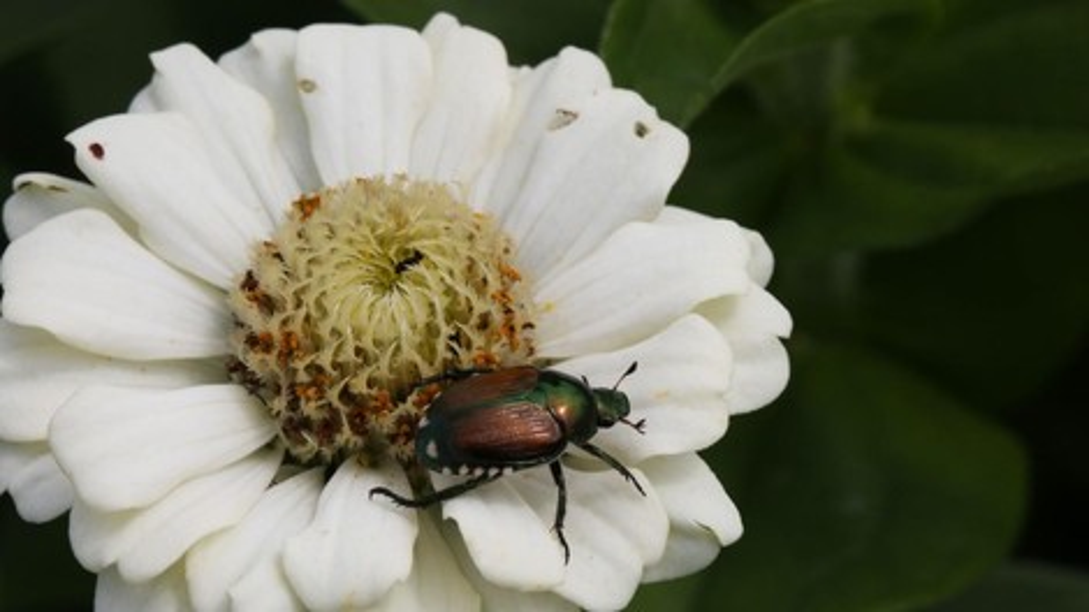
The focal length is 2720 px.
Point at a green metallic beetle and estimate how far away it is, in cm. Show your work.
Position in the image: (515, 430)
Endpoints: (371, 490), (629, 409)
Size in the image = sqrt((629 - 371)**2 + (490 - 409)**2) = 270 px
True size ~ 1.5 cm
Distance = focal length * true size / size in the image = 2720 * 1.5 / 270 = 15.1 cm
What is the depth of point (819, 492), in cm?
18.6
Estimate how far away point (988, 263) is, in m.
0.21
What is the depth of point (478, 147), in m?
0.16
